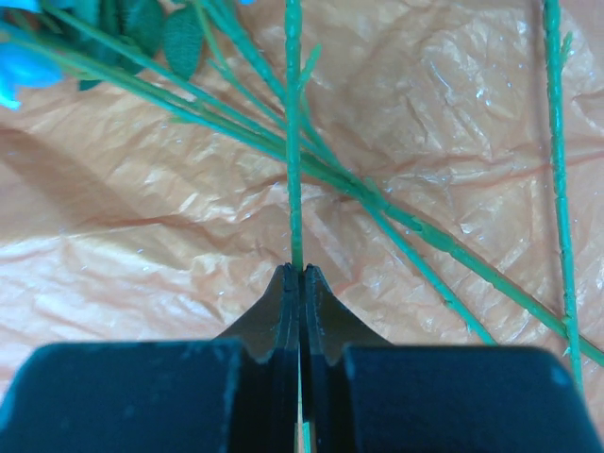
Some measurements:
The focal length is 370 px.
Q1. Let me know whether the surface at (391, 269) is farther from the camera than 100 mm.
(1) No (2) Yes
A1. 2

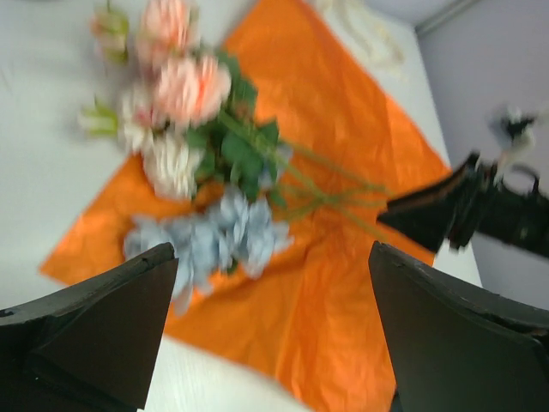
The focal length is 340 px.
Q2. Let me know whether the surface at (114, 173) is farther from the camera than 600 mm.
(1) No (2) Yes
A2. 1

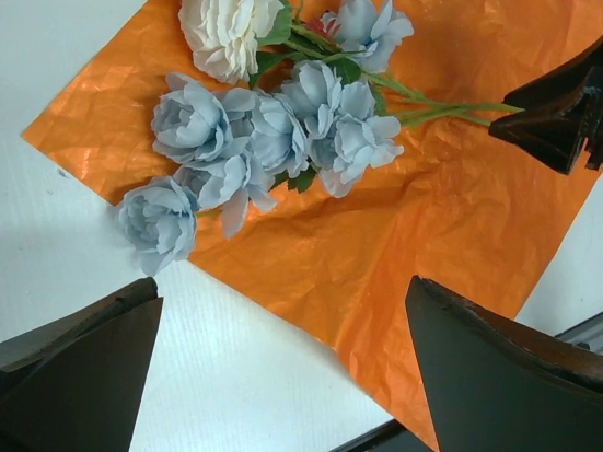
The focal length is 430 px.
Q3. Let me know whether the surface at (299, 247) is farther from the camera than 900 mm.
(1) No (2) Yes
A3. 1

